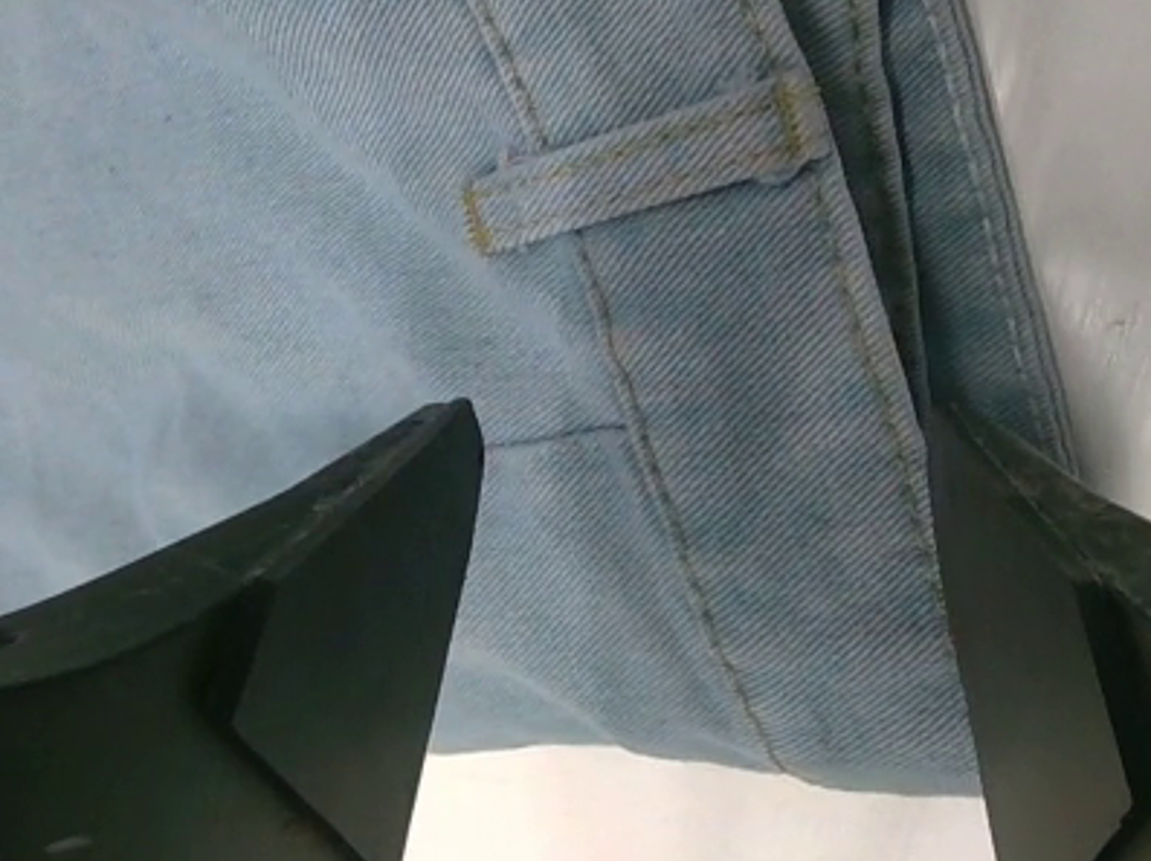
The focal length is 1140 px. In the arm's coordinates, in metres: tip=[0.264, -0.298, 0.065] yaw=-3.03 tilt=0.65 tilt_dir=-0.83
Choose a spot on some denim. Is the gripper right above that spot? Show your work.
Denim: at (244, 137)
Spot straight below the gripper: (761, 364)
Error right in the picture ≈ -0.100 m
Error up in the picture ≈ 0.024 m
Picture right, in the arm's axes = (cos(yaw), sin(yaw)) = (cos(-3.03), sin(-3.03)) = (-0.994, -0.111)
Picture up, in the arm's axes = (-sin(yaw), cos(yaw)) = (0.111, -0.994)
Move = error right · picture right + error up · picture up = -0.100 · (-0.994, -0.111) + 0.024 · (0.111, -0.994) = (0.102, -0.013) m
Target = tip + move = (0.264, -0.298) + (0.102, -0.013) = (0.366, -0.311) m
Distance to move = √(0.102² + (-0.013)²) = 0.103 m
Lined up (within 0.02 m)? 0.103 ≥ 0.02, so no
